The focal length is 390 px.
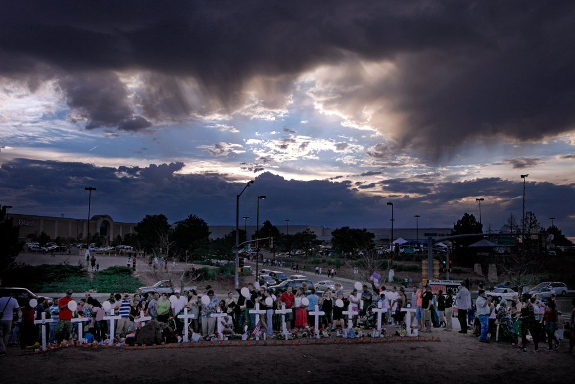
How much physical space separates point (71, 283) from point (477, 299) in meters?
34.5

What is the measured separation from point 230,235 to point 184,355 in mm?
45048

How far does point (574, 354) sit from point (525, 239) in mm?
35502

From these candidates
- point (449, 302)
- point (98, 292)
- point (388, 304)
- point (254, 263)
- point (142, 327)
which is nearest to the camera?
point (142, 327)

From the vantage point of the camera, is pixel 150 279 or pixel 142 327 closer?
pixel 142 327

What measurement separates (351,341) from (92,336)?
759cm

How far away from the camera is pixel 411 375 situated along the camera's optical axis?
28.6ft

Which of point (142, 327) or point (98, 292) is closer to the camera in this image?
point (142, 327)

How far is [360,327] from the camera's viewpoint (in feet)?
43.7

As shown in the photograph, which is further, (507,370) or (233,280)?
(233,280)

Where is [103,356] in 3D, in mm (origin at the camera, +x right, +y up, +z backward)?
(-4656, -4158, -9898)

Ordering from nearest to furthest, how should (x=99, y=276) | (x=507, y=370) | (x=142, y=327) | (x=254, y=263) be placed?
(x=507, y=370)
(x=142, y=327)
(x=99, y=276)
(x=254, y=263)

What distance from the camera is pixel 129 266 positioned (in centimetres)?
4275

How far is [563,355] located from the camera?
10.7 metres

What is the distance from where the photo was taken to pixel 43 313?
1077cm

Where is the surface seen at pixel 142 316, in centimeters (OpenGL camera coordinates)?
(-427, -365, -1155)

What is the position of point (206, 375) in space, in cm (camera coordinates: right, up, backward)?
(-174, -393, -841)

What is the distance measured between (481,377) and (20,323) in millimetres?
12466

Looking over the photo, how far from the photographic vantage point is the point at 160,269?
29.2 m

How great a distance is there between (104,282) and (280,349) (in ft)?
99.9

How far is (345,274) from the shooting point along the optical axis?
5031cm

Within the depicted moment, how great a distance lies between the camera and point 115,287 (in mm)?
33625

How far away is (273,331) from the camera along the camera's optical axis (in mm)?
12422
